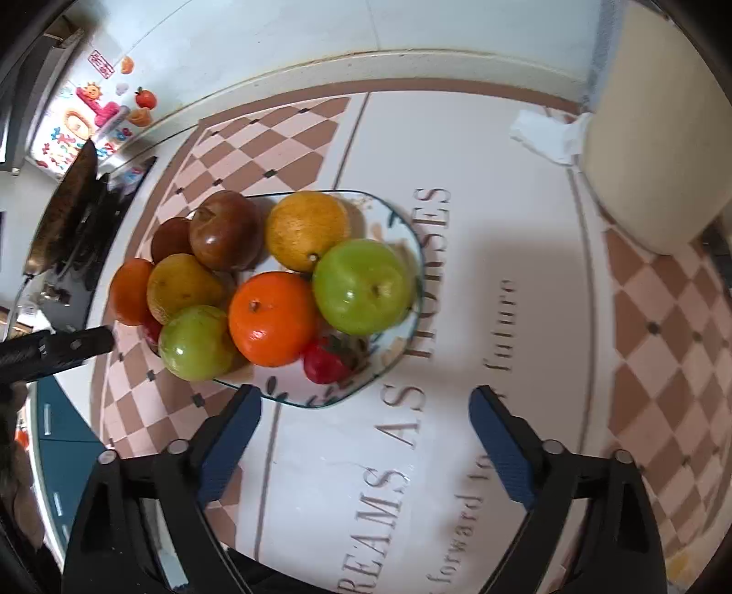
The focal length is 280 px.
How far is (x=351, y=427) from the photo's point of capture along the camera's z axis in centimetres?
18.2

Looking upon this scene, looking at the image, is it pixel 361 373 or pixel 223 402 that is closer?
pixel 361 373

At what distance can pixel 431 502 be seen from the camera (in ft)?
0.507

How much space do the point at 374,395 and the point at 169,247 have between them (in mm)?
211

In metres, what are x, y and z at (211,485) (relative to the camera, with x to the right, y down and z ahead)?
(-0.046, 0.053, 0.065)

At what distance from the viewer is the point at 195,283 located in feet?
0.612

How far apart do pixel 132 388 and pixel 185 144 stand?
409 mm

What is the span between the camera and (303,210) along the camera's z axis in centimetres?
16.6

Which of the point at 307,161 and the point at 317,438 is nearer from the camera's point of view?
the point at 317,438

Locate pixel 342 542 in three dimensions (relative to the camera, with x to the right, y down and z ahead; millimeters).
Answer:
(-16, 171, 156)

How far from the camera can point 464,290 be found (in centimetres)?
19.1

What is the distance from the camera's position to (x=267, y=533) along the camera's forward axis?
167 mm

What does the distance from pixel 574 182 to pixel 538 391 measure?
7.81 inches

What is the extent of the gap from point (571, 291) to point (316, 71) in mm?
407

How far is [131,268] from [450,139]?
12.77 inches

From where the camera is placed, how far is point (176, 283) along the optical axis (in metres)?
0.177

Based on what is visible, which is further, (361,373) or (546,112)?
(546,112)

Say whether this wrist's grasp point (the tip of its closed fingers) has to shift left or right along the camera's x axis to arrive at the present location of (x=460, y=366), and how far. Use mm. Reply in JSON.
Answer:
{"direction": "right", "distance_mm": 63}

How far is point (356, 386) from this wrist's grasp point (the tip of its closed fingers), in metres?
0.033

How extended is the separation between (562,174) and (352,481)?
0.320m

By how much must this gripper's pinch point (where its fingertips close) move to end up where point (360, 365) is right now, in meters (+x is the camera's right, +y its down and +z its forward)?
(-0.003, -0.002, 0.046)

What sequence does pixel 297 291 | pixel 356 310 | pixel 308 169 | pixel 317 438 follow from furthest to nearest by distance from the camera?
pixel 308 169 → pixel 317 438 → pixel 297 291 → pixel 356 310

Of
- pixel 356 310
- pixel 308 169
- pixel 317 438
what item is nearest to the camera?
pixel 356 310

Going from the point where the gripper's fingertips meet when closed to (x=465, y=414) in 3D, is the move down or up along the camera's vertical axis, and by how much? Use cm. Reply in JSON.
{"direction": "down", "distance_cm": 3.1}

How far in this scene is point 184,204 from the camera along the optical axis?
0.299 metres

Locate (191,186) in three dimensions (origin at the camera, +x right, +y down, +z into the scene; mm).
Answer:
(-236, -171, 308)

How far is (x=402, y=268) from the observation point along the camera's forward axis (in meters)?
0.147
